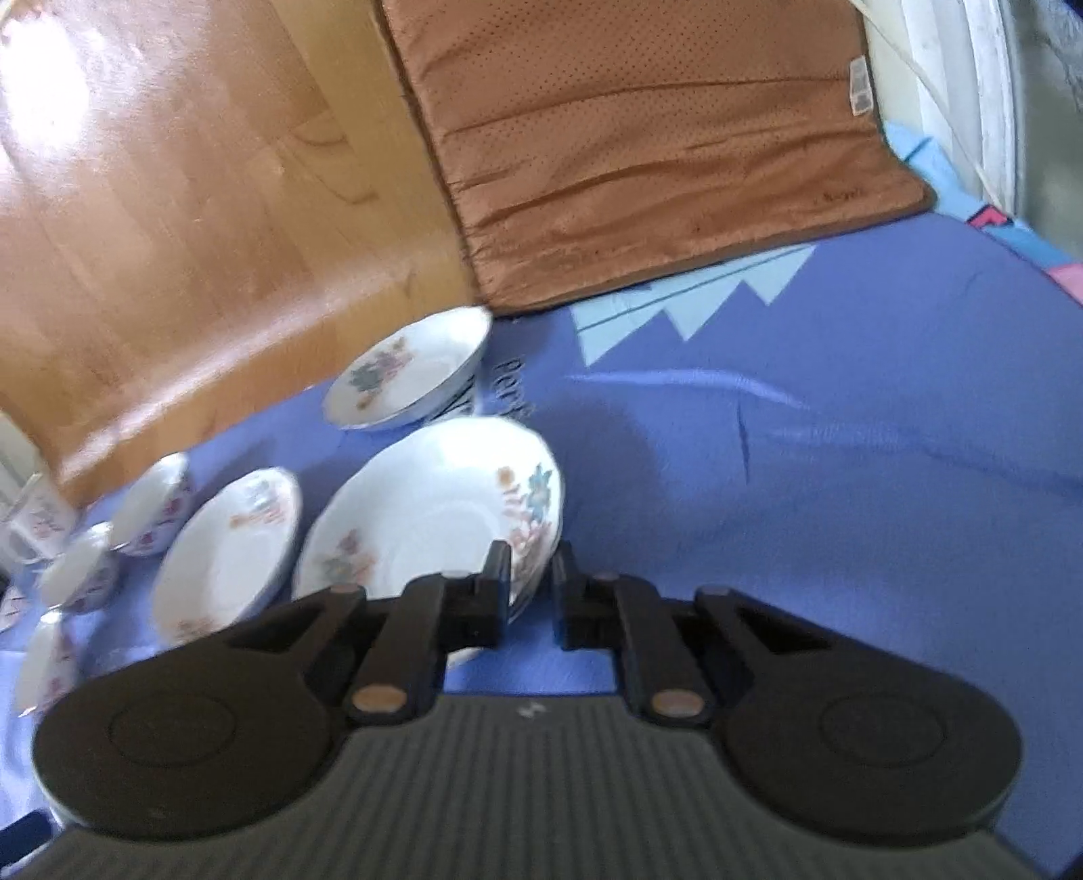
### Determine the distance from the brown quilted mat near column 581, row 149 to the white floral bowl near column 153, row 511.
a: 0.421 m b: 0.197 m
a

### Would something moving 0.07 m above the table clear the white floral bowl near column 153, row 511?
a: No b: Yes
b

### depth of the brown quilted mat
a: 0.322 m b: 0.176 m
a

